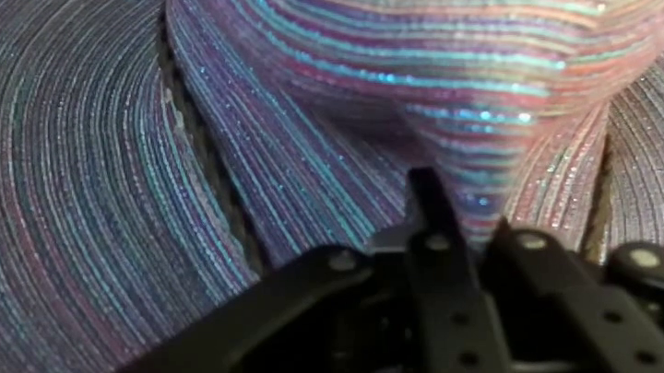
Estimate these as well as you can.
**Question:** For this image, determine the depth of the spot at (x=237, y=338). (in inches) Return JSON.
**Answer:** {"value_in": 4.0}

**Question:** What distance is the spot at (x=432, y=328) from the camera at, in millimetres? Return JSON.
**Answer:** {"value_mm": 98}

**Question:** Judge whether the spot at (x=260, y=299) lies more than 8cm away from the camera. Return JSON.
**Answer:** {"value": true}

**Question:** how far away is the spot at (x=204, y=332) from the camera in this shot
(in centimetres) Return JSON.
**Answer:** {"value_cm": 10.4}

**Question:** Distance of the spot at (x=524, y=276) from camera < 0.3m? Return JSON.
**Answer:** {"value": true}

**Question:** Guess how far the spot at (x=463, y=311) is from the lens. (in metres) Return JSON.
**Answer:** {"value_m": 0.102}

